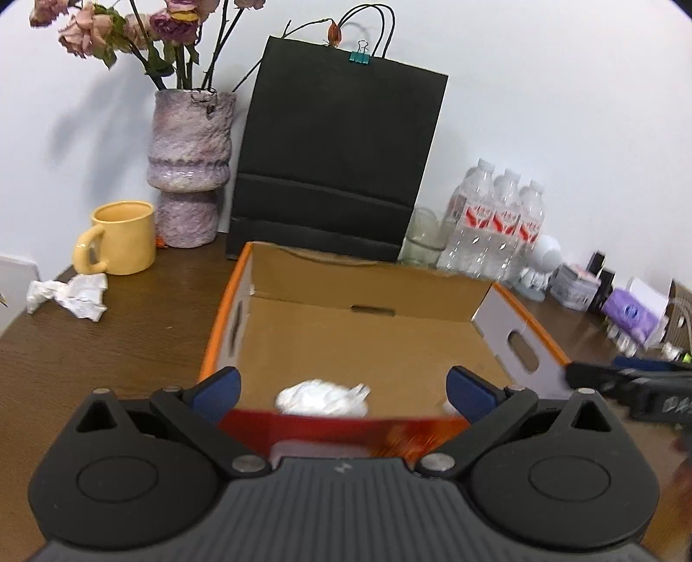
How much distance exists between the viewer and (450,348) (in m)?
0.382

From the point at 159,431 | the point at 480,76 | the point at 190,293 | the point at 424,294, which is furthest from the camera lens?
the point at 480,76

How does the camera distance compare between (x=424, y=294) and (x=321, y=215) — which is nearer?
(x=424, y=294)

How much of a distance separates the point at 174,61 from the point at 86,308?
0.335 metres

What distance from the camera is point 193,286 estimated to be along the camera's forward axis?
14.84 inches

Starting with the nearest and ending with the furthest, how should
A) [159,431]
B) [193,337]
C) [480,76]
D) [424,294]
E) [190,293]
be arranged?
[159,431]
[193,337]
[190,293]
[424,294]
[480,76]

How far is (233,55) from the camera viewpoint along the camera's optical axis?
403 millimetres

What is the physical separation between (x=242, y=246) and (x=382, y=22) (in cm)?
43.6

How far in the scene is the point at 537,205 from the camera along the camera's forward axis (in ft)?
1.750

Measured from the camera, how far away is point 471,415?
112 millimetres

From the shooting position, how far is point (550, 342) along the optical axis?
30.2 cm

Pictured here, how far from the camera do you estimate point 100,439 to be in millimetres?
54

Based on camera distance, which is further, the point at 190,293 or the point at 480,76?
the point at 480,76

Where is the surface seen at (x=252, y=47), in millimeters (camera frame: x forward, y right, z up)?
(399, -149, 393)

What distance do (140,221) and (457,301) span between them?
0.434 m

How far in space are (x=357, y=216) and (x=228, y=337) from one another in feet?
0.909

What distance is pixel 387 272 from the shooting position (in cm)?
39.1

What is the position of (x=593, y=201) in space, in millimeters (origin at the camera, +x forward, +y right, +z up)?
(574, 586, 210)

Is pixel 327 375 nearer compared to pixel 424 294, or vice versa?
pixel 327 375

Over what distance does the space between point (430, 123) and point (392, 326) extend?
0.277 metres

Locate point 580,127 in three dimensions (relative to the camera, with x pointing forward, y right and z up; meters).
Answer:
(0.487, 0.503, 0.347)

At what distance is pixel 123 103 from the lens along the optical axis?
1.355 ft

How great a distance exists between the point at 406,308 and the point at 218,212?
1.126ft
